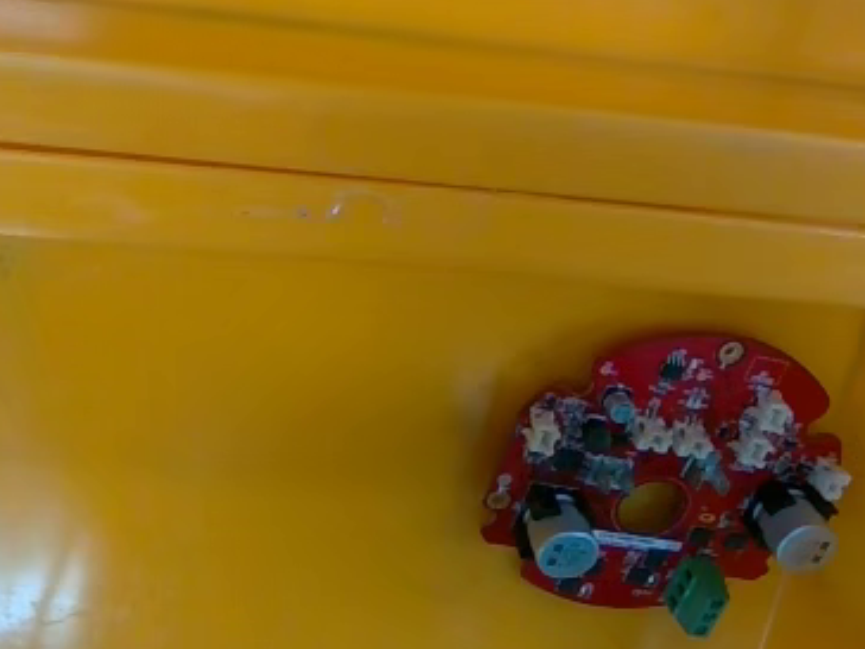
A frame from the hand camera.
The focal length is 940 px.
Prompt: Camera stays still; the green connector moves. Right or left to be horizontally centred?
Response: left

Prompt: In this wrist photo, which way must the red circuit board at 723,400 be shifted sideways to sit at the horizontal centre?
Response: left

